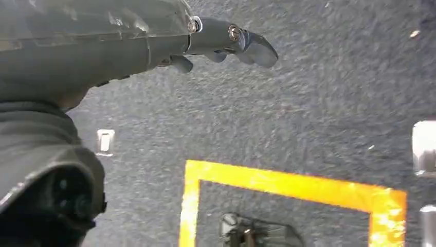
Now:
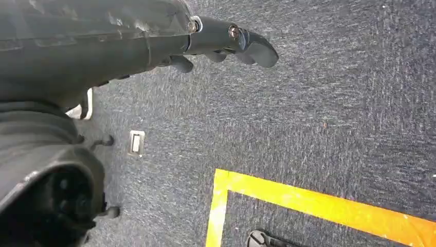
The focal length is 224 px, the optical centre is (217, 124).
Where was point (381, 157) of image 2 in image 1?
[330, 135]
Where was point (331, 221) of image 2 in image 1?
[292, 197]
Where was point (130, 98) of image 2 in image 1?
[97, 97]
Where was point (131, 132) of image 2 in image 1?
[99, 131]
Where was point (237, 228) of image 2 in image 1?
[209, 215]
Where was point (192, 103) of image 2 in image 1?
[160, 98]
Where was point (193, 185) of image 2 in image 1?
[165, 178]
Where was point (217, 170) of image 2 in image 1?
[187, 161]
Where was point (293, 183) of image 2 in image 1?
[258, 167]
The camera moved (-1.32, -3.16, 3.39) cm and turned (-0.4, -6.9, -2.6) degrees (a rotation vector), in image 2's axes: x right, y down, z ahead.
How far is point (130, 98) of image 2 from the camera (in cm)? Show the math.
In image 1: (97, 97)
Lens distortion: small
Corrected for the turn = (97, 97) rotated by (0.4, 6.9, 2.6) degrees = (131, 92)
Parallax in y = 92 - 98 = -6 px, too small to triangulate
Depth by eye ~ 106.9 cm
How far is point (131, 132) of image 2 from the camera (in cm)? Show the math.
In image 1: (99, 131)
Lens distortion: small
Corrected for the turn = (99, 131) rotated by (0.4, 6.9, 2.6) degrees = (131, 125)
Parallax in y = 125 - 132 = -7 px, too small to triangulate
Depth by eye ~ 104.1 cm
